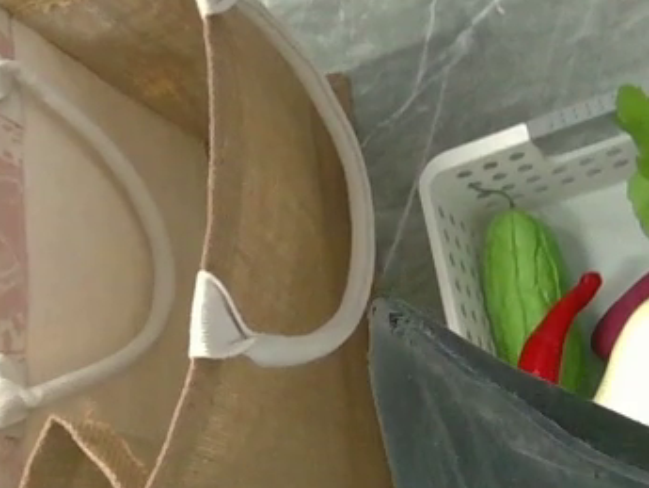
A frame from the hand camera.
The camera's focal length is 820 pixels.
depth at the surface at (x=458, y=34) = 0.604 m.
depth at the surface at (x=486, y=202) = 0.524 m.
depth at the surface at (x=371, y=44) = 0.637 m.
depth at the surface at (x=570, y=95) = 0.555 m.
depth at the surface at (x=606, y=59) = 0.550 m.
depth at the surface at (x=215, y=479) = 0.356 m.
